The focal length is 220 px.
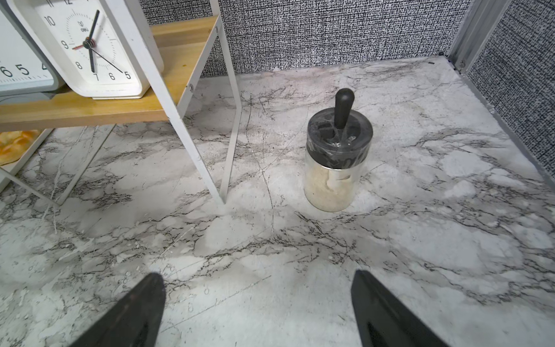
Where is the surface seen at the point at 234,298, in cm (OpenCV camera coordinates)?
(-4.9, 13.0, 24.7)

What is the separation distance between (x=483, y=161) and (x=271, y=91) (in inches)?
13.90

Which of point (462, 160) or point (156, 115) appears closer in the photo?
point (156, 115)

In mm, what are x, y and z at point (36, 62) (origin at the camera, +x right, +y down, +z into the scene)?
(-248, -106, 195)

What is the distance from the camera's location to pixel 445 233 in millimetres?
272

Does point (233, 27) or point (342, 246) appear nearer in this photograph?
point (342, 246)

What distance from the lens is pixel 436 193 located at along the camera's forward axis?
0.30m

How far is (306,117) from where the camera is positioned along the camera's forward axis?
40.3 cm

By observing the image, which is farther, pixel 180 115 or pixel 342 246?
pixel 342 246

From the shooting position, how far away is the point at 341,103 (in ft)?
0.64

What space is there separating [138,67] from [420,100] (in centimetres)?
43.5

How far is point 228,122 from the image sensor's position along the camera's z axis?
0.42m

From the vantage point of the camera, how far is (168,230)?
0.30 metres

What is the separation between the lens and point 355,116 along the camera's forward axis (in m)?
0.23

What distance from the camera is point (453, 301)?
0.24 meters

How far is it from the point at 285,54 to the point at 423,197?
399mm

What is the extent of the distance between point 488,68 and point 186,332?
0.64m
